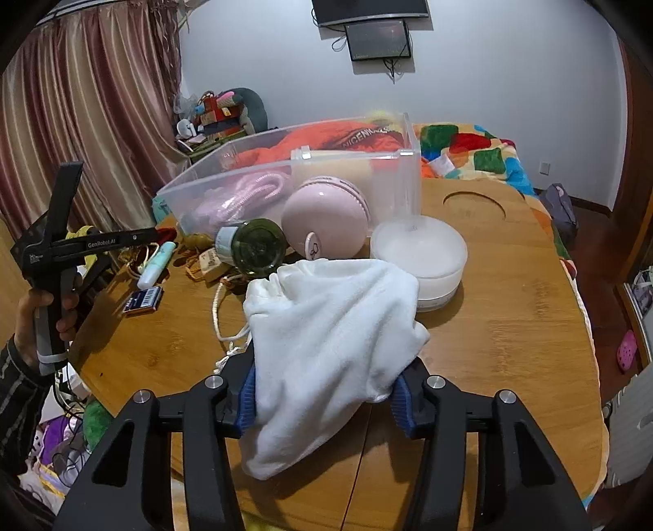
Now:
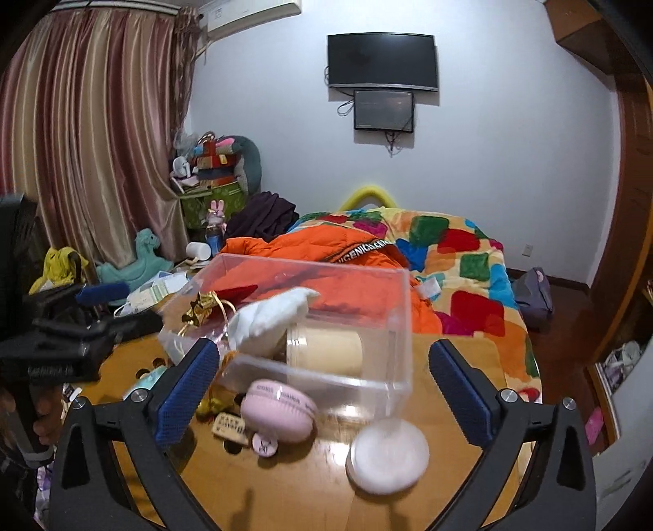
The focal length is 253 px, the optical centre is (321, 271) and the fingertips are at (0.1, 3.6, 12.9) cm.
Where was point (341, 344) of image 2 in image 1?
[347, 157]
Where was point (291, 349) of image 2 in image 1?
[295, 163]
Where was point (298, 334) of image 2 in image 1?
[301, 152]
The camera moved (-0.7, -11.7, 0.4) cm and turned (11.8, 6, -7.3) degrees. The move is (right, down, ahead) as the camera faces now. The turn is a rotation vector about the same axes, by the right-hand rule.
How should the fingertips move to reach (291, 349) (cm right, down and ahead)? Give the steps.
In image 1: (295, 163)
Lens distortion: too large to triangulate
Estimated depth ≈ 20.0 cm
Right of the camera ≈ -2.5 cm
Down from the camera ≈ 6.4 cm
Offset = (right, down, depth) - fingertips = (-2.5, 6.4, 20.0) - (0.1, 3.6, 12.9) = (-2.6, 2.8, 7.1) cm
Is that point where the fingertips would close? no
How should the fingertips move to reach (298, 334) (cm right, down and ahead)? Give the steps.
In image 1: (301, 152)
Lens distortion: too large to triangulate
Estimated depth ≈ 21.0 cm
Right of the camera ≈ -2.0 cm
Down from the camera ≈ 5.4 cm
Offset = (right, down, depth) - fingertips = (-2.0, 5.4, 21.0) - (0.1, 3.6, 12.9) = (-2.1, 1.8, 8.1) cm
Is that point where the fingertips would close? no
